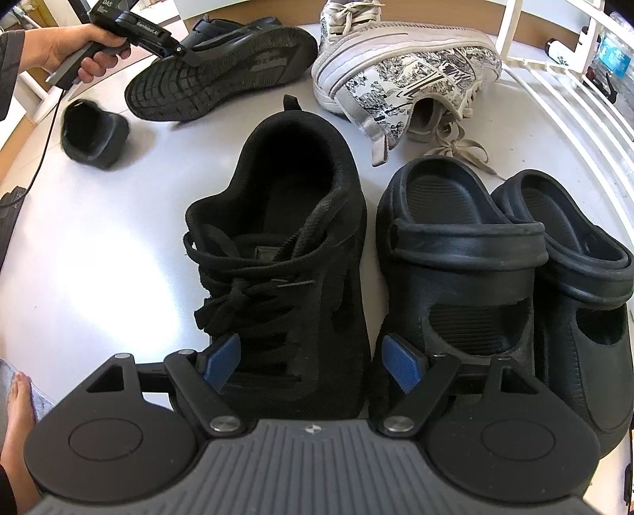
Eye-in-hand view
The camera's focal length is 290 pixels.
> What distance separates the spot at pixel 262,92 from the camera, in inches? Digits only.
15.2
> The spot at pixel 214,174 and the spot at pixel 559,279: distance, in inches? Digits only.
14.3
> Range to the spot at pixel 214,174, in inches? Digits only.
13.0
> Relative to the camera, is the spot at pixel 410,332 nearer than the spot at pixel 436,47? True or false?
true
> The spot at pixel 337,90: more than 4.2 inches from the lens or not? True or false?
true
> The spot at pixel 559,279 is how far from the camera, in inches? Digits only.
6.0
> Estimate the real-world distance between the spot at pixel 262,92 and the spot at pixel 436,47. (Unit: inches) Digits only.
10.7
